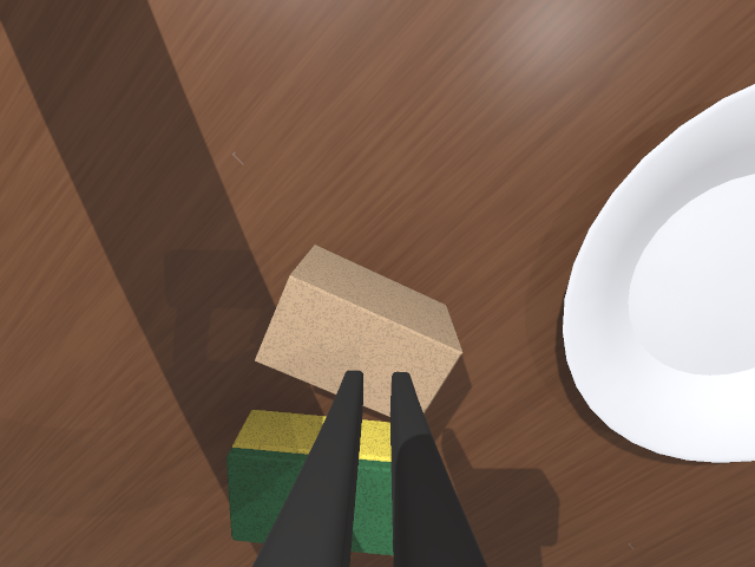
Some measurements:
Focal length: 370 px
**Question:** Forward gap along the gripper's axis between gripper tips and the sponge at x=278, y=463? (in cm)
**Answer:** 5.5

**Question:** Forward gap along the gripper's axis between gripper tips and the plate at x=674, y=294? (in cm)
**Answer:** 8.0

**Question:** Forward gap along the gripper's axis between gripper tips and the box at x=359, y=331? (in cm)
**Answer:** 3.9

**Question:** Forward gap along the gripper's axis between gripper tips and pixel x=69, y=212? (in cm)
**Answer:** 8.8

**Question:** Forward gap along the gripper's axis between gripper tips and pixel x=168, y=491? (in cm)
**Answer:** 9.3

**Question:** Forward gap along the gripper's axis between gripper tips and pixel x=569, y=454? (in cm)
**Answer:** 8.8

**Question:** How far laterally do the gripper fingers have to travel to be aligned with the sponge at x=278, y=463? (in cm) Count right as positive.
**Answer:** -4.7

